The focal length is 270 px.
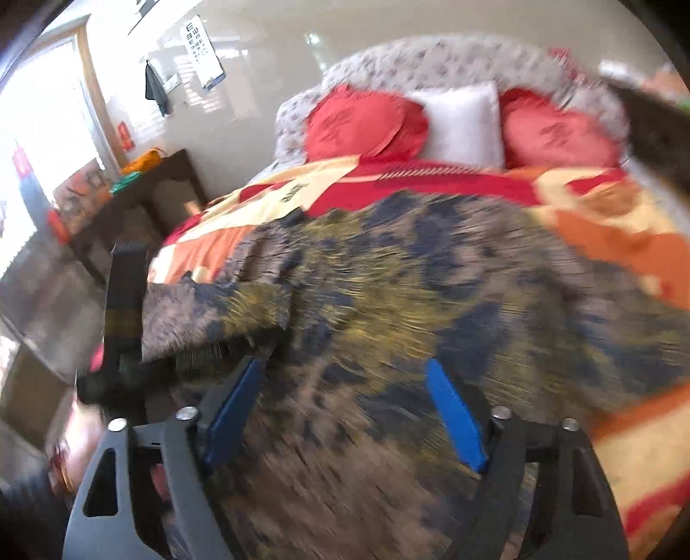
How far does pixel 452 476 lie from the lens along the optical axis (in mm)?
126

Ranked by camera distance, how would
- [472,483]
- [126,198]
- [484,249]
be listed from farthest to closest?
[126,198] → [484,249] → [472,483]

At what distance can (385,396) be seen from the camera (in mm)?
180

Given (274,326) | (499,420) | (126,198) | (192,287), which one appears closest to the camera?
(499,420)

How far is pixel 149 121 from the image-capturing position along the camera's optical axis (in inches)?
49.21

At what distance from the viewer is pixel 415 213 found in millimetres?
262

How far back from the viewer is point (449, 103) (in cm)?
55.9

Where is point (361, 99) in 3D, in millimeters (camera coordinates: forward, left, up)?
(602, -42, 528)

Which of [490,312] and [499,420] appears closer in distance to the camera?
[499,420]

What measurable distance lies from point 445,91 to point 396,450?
2.801 feet

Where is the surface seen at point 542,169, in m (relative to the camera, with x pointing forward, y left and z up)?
(0.387, -0.398, 0.241)

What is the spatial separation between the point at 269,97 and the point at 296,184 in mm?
1033

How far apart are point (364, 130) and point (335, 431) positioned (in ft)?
2.194

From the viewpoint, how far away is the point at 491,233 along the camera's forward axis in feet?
0.705

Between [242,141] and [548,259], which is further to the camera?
[242,141]

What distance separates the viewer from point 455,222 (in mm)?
237

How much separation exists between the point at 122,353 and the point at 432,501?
0.216 metres

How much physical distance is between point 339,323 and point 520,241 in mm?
186

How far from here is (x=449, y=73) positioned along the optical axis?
56.7 cm

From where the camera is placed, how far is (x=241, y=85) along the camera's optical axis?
1.017 meters

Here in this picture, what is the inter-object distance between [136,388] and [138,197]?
1.630 m

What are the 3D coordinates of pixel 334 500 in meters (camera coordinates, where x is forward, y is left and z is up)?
(0.139, 0.008, -0.145)

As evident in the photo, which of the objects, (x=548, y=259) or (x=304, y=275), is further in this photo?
(x=304, y=275)
